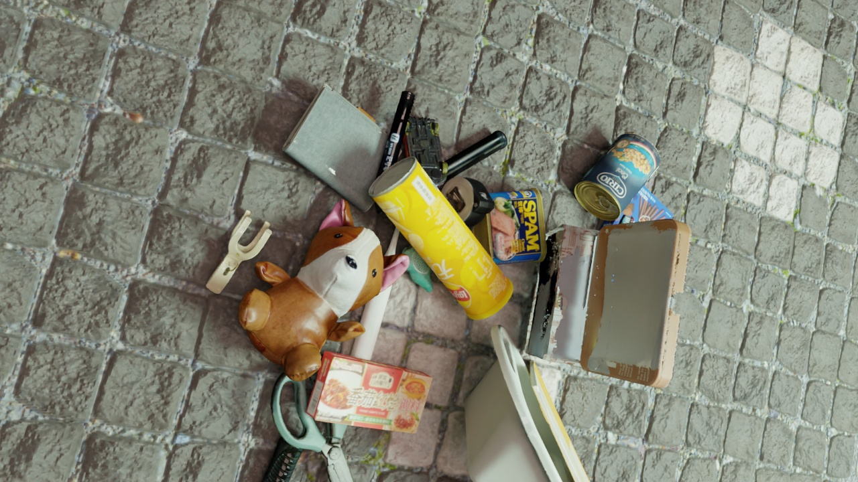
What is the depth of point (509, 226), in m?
0.799
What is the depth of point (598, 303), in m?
0.695
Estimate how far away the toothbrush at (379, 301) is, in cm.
77.3
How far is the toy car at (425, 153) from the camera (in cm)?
78.1
